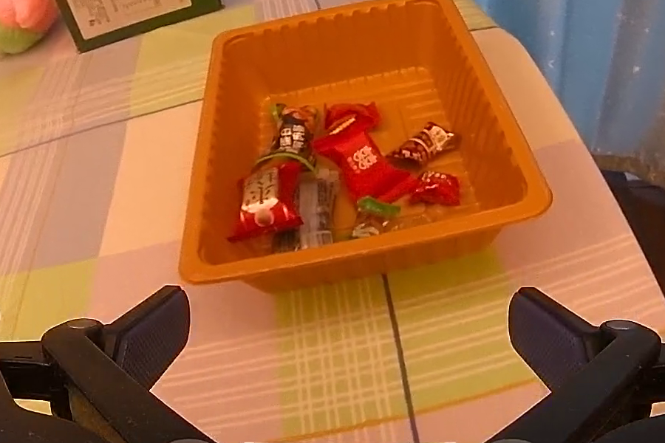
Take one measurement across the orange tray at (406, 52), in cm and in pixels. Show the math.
True span ≈ 21.4 cm
Opposite edges: (192, 172), (509, 110)
Apparent span = √((509 − 192)² + (172 − 110)²) = 323 px
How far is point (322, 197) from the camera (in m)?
0.385
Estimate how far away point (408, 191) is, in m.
0.386
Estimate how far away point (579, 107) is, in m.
1.139
